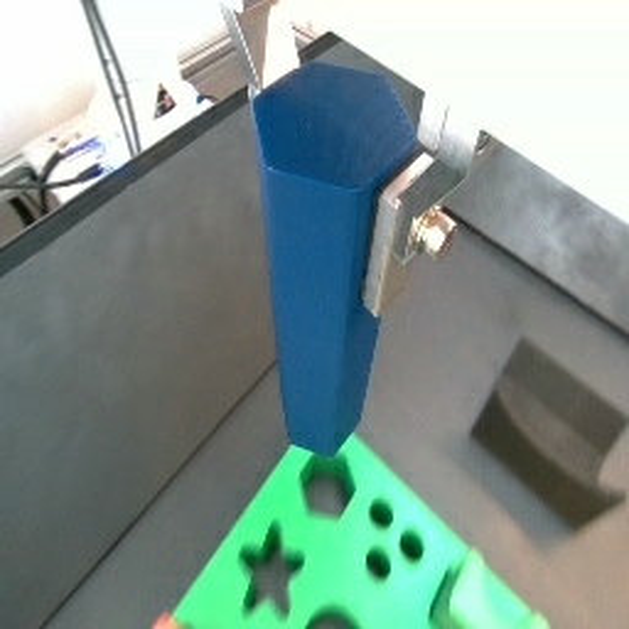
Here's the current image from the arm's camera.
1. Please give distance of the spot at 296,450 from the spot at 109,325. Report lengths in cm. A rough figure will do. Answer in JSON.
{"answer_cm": 20}
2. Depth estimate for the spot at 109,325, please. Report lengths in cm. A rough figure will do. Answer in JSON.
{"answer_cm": 36}
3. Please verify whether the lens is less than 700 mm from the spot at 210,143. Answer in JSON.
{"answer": true}
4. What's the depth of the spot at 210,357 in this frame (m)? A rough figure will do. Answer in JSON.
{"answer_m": 0.42}
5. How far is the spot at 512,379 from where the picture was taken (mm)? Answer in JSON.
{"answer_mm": 451}
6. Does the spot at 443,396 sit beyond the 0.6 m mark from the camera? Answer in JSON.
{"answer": false}
